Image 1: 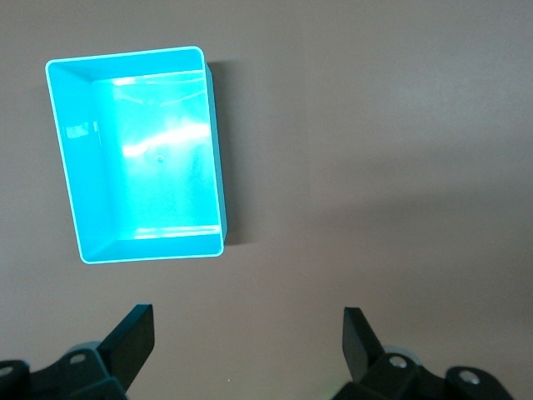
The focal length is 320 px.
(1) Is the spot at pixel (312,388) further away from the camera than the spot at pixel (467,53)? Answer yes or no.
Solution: yes
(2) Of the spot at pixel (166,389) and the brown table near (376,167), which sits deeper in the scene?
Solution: the spot at pixel (166,389)
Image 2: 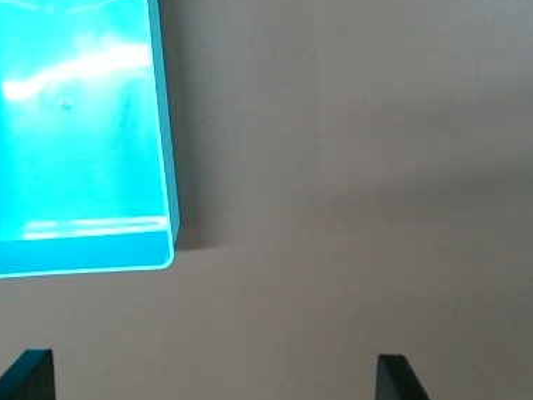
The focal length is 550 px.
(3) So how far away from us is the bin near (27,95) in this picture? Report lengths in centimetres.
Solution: 58.4 cm
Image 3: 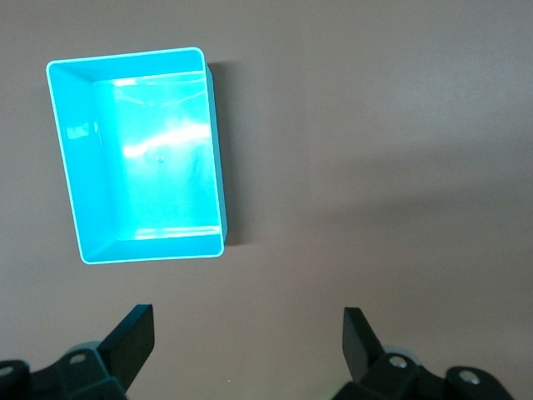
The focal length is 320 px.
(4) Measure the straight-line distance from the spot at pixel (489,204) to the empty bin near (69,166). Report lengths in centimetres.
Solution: 74.2 cm
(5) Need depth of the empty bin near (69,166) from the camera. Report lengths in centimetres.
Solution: 52.3 cm
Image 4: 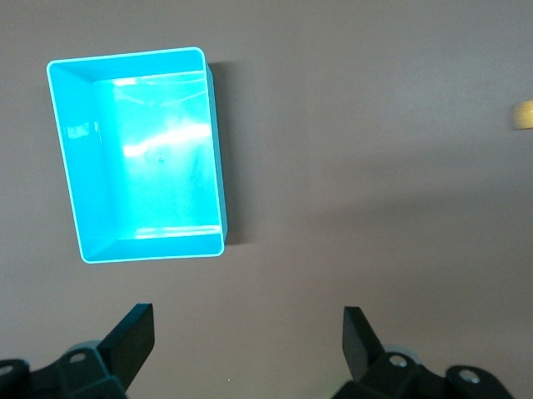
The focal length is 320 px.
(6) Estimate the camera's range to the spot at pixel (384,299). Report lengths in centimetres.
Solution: 63.3 cm
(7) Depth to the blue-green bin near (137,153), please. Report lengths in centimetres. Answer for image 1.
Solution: 59.4 cm
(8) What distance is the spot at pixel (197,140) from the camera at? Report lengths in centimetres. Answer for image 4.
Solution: 58.9 cm
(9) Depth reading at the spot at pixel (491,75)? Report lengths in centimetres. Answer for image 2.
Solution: 58.2 cm
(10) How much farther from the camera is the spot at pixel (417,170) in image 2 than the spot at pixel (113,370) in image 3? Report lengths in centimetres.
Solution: 48.9 cm
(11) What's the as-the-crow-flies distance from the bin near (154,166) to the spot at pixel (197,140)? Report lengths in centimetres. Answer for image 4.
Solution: 9.5 cm
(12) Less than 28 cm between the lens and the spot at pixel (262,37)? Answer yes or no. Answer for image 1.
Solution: no
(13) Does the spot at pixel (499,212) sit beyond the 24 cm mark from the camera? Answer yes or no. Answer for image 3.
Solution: yes
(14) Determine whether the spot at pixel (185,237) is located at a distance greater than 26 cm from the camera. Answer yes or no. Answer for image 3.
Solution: yes
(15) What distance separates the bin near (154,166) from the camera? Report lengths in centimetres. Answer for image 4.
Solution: 59.9 cm
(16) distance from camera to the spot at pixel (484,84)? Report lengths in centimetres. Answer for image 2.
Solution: 58.4 cm
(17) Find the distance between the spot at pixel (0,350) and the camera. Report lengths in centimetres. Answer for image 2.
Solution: 64.8 cm
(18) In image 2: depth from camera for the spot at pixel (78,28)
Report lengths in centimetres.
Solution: 57.0 cm
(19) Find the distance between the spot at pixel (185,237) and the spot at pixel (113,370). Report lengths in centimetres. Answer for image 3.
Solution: 51.1 cm
